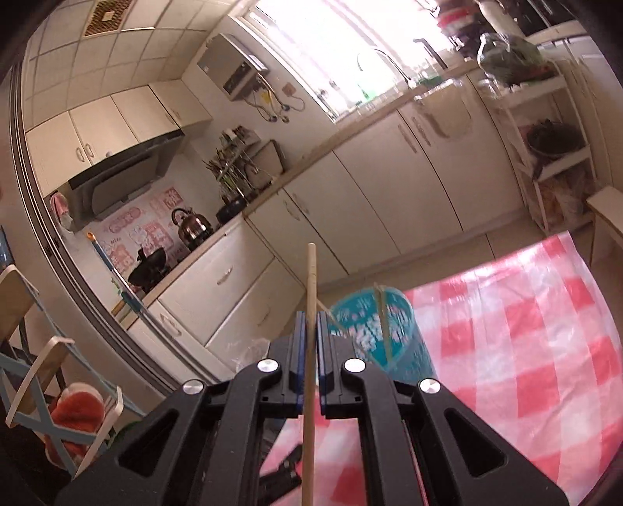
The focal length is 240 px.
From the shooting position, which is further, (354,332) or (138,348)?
(138,348)

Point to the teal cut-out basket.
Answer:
(413, 362)

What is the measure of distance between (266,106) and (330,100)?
0.49 metres

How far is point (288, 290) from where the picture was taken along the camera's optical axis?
5.264ft

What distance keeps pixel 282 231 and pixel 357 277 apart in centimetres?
54.4

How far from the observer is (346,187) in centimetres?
114.8

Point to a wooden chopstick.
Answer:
(310, 288)

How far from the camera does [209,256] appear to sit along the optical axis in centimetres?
125.0

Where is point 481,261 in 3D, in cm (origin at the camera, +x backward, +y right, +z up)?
(-89.6, 77.6, -0.3)

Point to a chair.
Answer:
[47, 374]

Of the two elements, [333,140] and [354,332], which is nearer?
[354,332]

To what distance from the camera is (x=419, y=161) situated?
0.92 m

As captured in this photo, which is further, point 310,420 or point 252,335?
point 252,335

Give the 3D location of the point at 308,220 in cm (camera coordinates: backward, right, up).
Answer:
(-135.8, -1.8, 23.2)

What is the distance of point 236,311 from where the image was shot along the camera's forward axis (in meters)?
1.27

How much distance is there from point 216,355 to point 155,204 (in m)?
1.29

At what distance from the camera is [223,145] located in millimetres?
1776

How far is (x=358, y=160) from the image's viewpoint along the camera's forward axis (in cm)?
104.3

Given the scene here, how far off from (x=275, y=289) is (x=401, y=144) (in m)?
1.12

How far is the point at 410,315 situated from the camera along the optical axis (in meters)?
0.20
